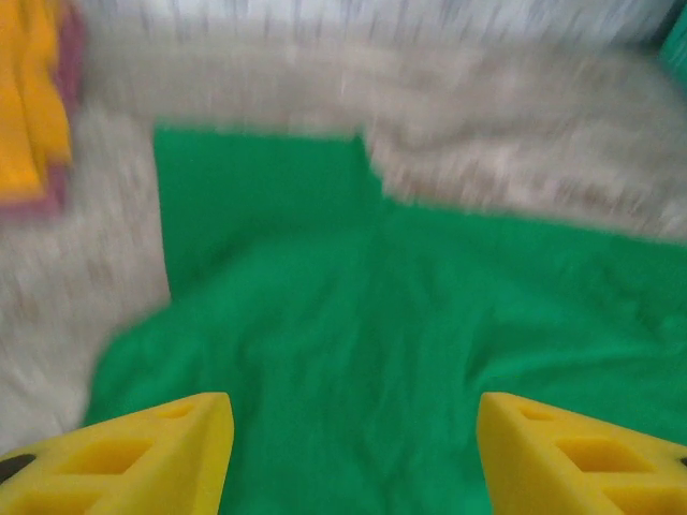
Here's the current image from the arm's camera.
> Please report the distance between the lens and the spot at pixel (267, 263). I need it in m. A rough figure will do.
Close to 0.30 m.
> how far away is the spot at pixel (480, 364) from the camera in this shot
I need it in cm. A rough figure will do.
That's 30 cm.
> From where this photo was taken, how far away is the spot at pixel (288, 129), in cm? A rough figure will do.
36 cm, roughly.
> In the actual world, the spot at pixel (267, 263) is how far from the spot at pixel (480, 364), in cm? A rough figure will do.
Just about 17 cm.
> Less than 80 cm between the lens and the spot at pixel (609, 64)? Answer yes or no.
Yes.
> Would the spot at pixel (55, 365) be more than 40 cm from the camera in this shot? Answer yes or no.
No.
